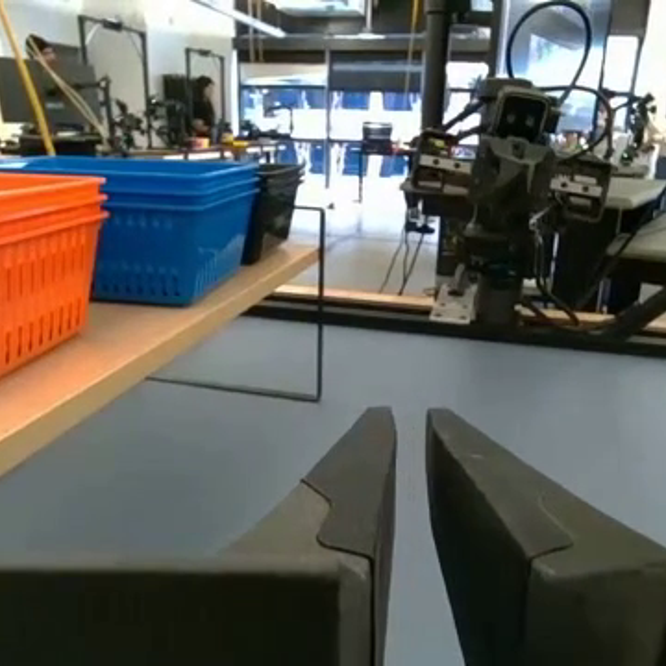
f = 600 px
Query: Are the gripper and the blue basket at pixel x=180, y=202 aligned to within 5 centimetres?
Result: No.
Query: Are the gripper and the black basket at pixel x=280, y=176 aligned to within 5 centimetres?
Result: No.
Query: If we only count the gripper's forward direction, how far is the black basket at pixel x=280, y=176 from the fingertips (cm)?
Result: 33.6 centimetres.
